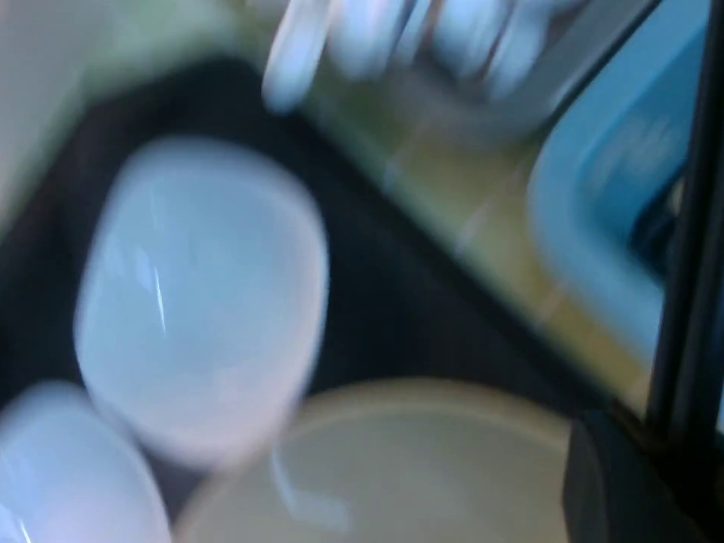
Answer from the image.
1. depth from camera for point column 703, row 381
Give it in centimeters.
9.8 cm
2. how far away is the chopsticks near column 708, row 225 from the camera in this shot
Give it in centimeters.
9.4 cm
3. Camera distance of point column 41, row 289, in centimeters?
38.3 cm
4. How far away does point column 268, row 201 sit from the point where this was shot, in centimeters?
31.4 cm
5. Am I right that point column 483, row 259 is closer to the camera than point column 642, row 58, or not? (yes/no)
no
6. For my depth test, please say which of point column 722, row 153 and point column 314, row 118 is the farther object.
point column 314, row 118
